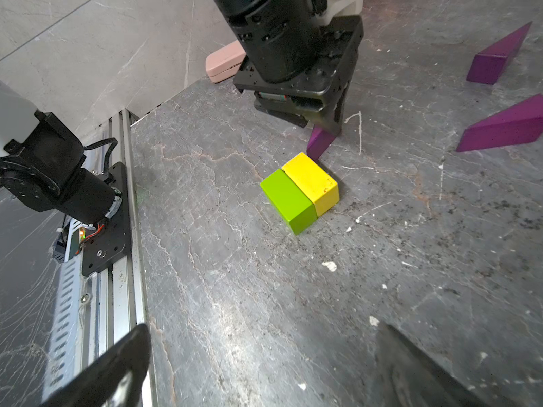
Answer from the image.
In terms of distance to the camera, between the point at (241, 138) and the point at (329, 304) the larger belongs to the point at (241, 138).
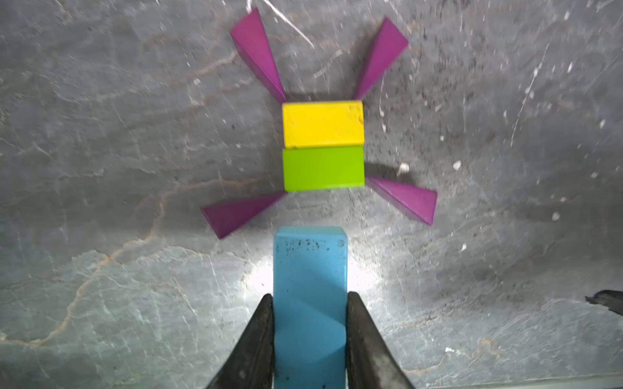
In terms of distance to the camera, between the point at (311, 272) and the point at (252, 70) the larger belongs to the point at (252, 70).
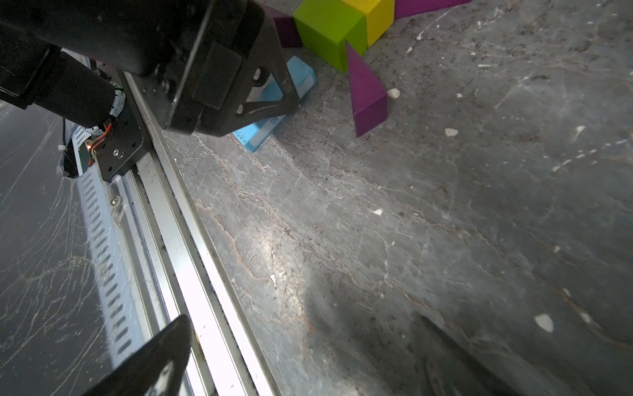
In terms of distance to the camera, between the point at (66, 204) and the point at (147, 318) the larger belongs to the point at (66, 204).
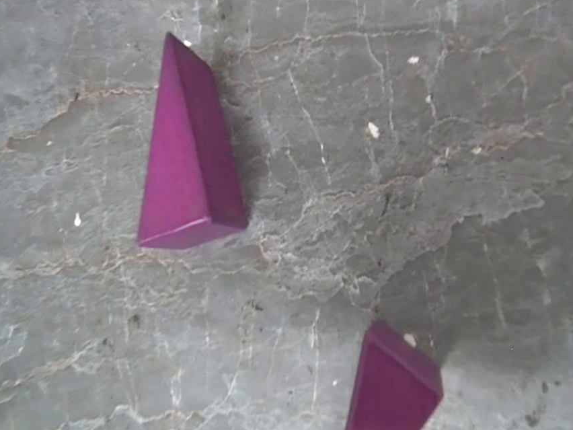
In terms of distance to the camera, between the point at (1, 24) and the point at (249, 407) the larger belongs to the point at (1, 24).
